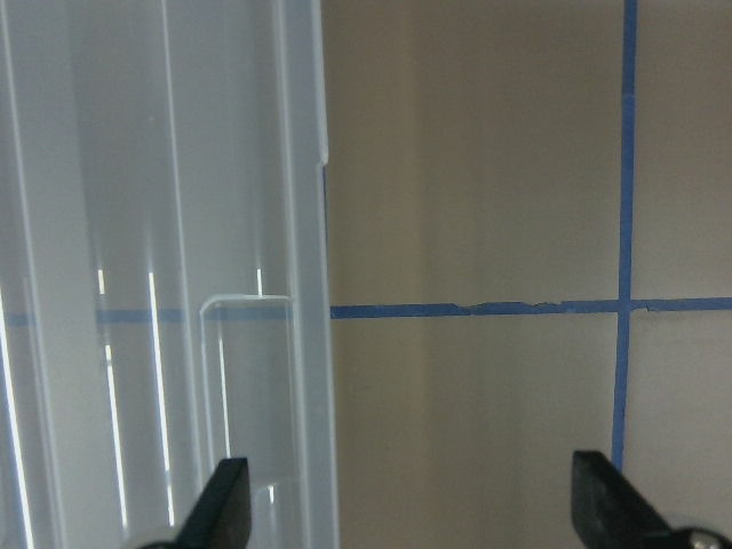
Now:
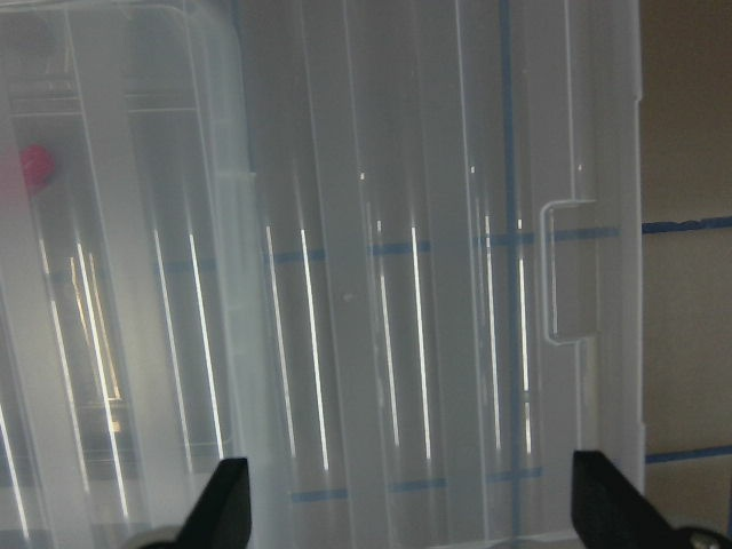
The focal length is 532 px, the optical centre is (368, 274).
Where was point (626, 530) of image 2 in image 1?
on the gripper
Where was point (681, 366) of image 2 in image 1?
[535, 478]
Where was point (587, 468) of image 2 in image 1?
on the gripper
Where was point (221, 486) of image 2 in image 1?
on the gripper
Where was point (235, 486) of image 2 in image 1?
on the gripper
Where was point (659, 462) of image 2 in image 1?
out of view
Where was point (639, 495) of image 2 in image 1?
on the gripper
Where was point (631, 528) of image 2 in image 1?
on the gripper
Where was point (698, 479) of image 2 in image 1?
out of view
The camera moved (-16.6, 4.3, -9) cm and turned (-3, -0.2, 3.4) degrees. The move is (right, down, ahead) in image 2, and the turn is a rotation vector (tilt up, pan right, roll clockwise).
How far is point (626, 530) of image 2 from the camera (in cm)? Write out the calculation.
Same point in image 1: it moves with the camera, so can't triangulate
Depth by eye ≈ 11.4 cm
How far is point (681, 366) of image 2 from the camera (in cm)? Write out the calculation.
Same point in image 1: (535, 478)
Lens distortion: small
Without the rotation = (535, 478) rotated by (3, 0.2, -3.4) degrees = (545, 437)
Disparity in x = 545 − 681 = -136 px
Pixels from centre = 545 − 368 = 177 px
Depth = (focal length × move right − pixels from centre × move ahead) ÷ disparity = (532 × (-16.6) − 177 × (-9)) ÷ (-136) = (-8831.2 − (-1593)) ÷ (-136) = -7238.2 ÷ (-136) = 53.2 cm
